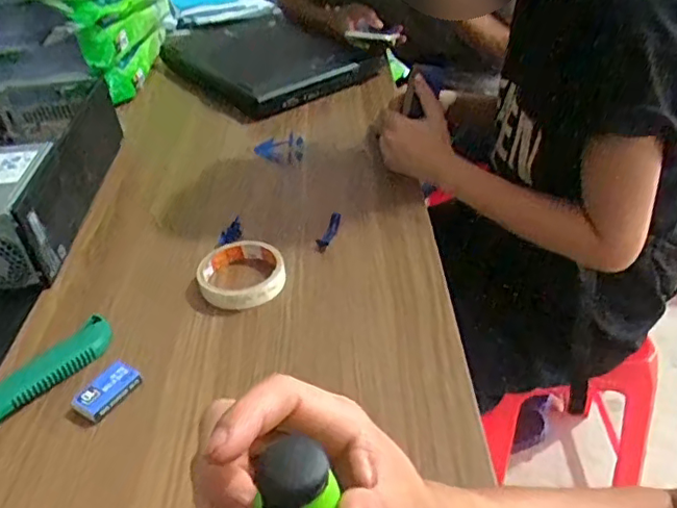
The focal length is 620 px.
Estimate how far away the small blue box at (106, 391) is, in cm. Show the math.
Edge pixels: (80, 414), (133, 367)
Real span ≈ 6.2 cm
Span in pixels = √((133 − 80)² + (414 − 367)²) = 71 px
Depth = focal length × real span / span in pixels = 620 × 6.2 / 71 = 54.1 cm
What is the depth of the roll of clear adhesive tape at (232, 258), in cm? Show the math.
Edge pixels: (195, 276), (286, 276)
Real span ≈ 9.5 cm
Span in pixels = 286 − 195 = 91 px
Depth = focal length × real span / span in pixels = 620 × 9.5 / 91 = 64.7 cm
